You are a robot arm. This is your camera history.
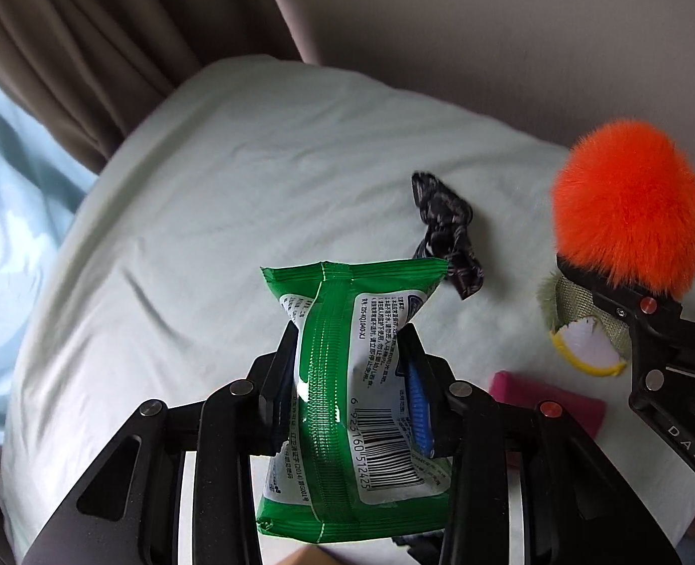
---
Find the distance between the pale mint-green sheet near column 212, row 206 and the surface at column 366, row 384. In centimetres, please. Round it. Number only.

30

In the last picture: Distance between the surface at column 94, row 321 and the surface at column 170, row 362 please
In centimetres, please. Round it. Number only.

16

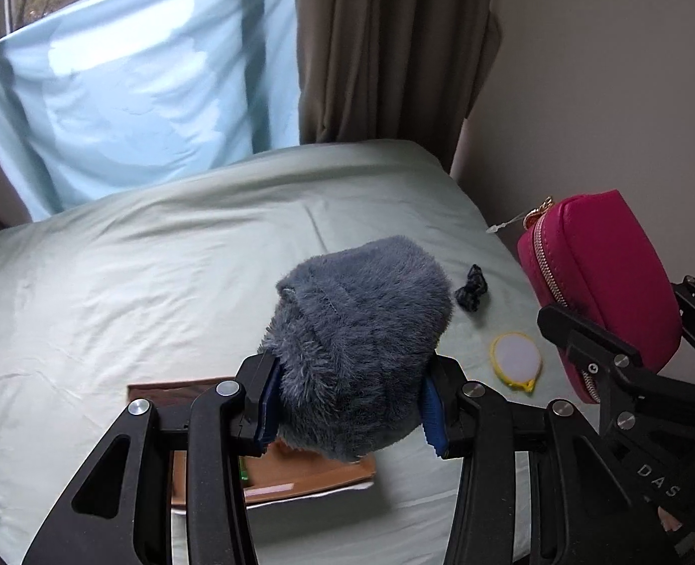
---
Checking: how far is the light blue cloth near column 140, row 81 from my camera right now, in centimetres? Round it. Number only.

64

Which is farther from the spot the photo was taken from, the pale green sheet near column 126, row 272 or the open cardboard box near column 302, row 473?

pale green sheet

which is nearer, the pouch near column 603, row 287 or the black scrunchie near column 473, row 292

pouch

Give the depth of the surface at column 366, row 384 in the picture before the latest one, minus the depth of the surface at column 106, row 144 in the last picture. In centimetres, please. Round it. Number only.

-66

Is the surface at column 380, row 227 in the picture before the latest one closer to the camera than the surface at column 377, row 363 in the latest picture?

no

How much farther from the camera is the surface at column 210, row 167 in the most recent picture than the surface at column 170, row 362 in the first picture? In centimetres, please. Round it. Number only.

72

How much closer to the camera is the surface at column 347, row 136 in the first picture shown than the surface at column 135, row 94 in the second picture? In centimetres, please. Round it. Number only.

36

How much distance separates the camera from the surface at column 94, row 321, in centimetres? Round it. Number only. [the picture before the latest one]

31

